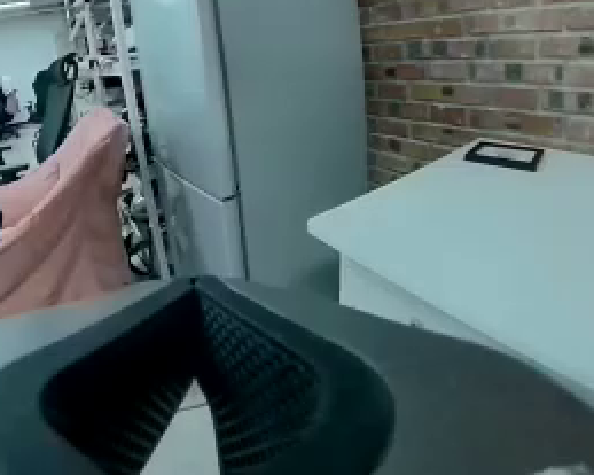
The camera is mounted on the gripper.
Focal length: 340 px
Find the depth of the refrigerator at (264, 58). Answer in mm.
745 millimetres
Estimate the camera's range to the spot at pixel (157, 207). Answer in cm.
132.4 centimetres
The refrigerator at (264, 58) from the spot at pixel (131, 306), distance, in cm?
78.5 centimetres
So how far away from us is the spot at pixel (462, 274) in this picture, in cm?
45.6 centimetres
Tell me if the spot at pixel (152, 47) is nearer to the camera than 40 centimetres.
no
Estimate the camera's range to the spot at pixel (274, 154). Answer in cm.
87.2 centimetres
